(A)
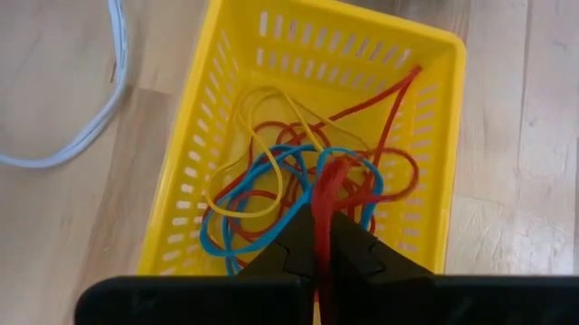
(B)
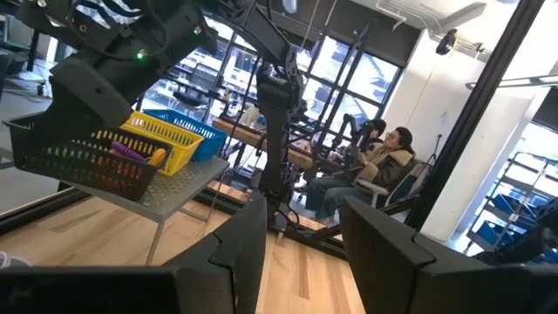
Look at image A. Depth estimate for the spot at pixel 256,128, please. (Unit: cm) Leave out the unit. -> 16.9
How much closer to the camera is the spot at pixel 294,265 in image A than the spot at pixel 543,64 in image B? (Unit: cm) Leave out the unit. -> 314.2
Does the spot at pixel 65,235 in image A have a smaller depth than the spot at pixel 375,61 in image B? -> yes
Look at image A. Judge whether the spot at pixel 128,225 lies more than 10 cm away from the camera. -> yes
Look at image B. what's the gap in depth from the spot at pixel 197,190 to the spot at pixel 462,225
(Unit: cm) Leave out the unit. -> 339.4
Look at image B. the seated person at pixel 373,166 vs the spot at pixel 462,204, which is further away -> spot at pixel 462,204
